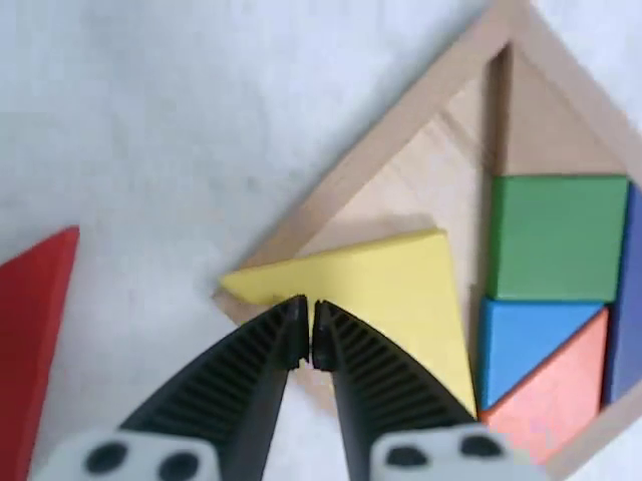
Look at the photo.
From the camera's view, is the claim 'the blue triangle at (523,333) is not left of the yellow triangle at (395,283)' mistaken?
no
Would nudging the yellow triangle at (395,283) leftward in the camera's view give it more room from the blue triangle at (523,333)?
yes
Which side edge of the image, right or left, would the green square at (556,225) reach if pushed sideways along the longest route out?
left
